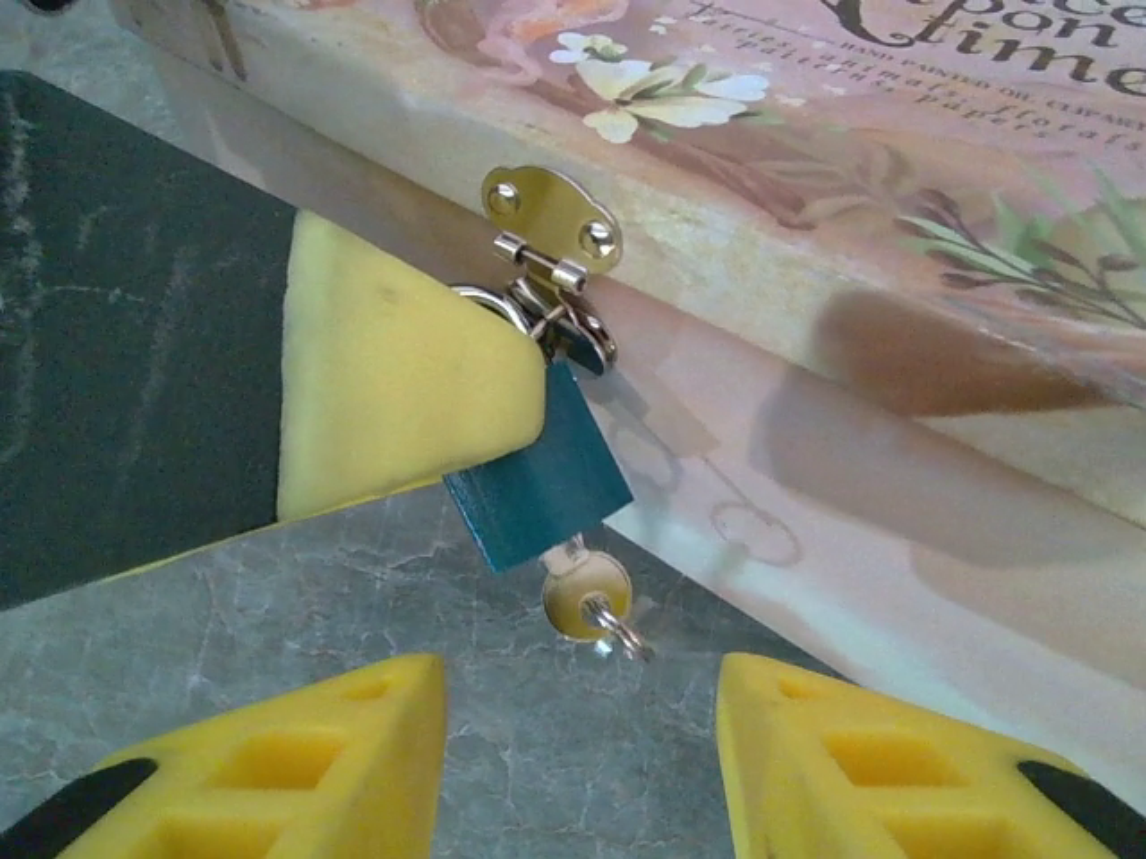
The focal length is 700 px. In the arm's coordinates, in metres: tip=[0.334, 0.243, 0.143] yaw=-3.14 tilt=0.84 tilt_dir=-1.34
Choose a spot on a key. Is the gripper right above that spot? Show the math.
Key: pixel (588, 593)
Going straight down, the gripper lands at: (686, 683)
Error right in the image ≈ -0.004 m
Error up in the image ≈ 0.015 m
Image right, in the arm's axes = (cos(yaw), sin(yaw)) = (cos(-3.14), sin(-3.14)) = (-1.000, -0.002)
Image up, in the arm's axes = (-sin(yaw), cos(yaw)) = (0.002, -1.000)
Move = error right × image right + error up × image up = -0.004 × (-1.000, -0.002) + 0.015 × (0.002, -1.000) = (0.004, -0.015) m
Goal = tip + move = (0.334, 0.243) + (0.004, -0.015) = (0.338, 0.228) m
Length of the move = √(0.004² + (-0.015)²) = 0.016 m
Lined up (within 0.02 m)? 0.016 < 0.02, so yes
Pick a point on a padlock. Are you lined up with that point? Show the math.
Padlock: pixel (536, 480)
Going straight down, the gripper lands at: (686, 683)
Error right in the image ≈ -0.007 m
Error up in the image ≈ 0.029 m
Image right, in the arm's axes = (cos(yaw), sin(yaw)) = (cos(-3.14), sin(-3.14)) = (-1.000, -0.002)
Image up, in the arm's axes = (-sin(yaw), cos(yaw)) = (0.002, -1.000)
Move = error right × image right + error up × image up = -0.007 × (-1.000, -0.002) + 0.029 × (0.002, -1.000) = (0.007, -0.029) m
Goal = tip + move = (0.334, 0.243) + (0.007, -0.029) = (0.341, 0.214) m
Length of the move = √(0.007² + (-0.029)²) = 0.030 m
Lined up (within 0.02 m)? 0.030 ≥ 0.02, so no
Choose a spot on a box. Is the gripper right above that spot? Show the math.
Box: pixel (858, 108)
Going straight down, the gripper lands at: (686, 683)
Error right in the image ≈ 0.043 m
Error up in the image ≈ 0.075 m
Image right, in the arm's axes = (cos(yaw), sin(yaw)) = (cos(-3.14), sin(-3.14)) = (-1.000, -0.002)
Image up, in the arm's axes = (-sin(yaw), cos(yaw)) = (0.002, -1.000)
Move = error right × image right + error up × image up = 0.043 × (-1.000, -0.002) + 0.075 × (0.002, -1.000) = (-0.043, -0.075) m
Goal = tip + move = (0.334, 0.243) + (-0.043, -0.075) = (0.291, 0.168) m
Length of the move = √((-0.043)² + (-0.075)²) = 0.086 m
Lined up (within 0.02 m)? 0.086 ≥ 0.02, so no
